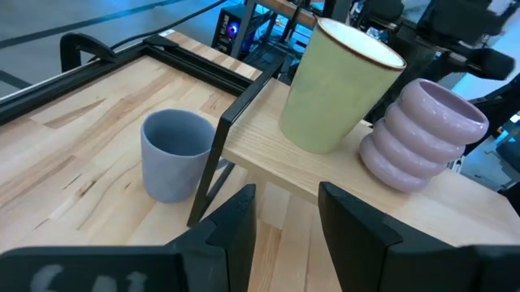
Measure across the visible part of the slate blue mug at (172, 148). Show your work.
Actual size ≈ 12.3 cm
Edges: (157, 200), (184, 110)
Size in pixels = √((184 − 157)² + (200 − 110)²) = 94 px
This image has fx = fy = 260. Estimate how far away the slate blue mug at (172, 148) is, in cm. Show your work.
Distance = focal length × actual size / size in pixels = 260 × 12.3 / 94 = 34.0 cm
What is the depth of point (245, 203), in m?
0.084
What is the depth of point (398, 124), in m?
0.265
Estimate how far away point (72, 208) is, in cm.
30.0
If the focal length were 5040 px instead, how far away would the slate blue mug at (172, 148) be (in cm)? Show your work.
Distance = focal length × actual size / size in pixels = 5040 × 12.3 / 94 = 659.5 cm
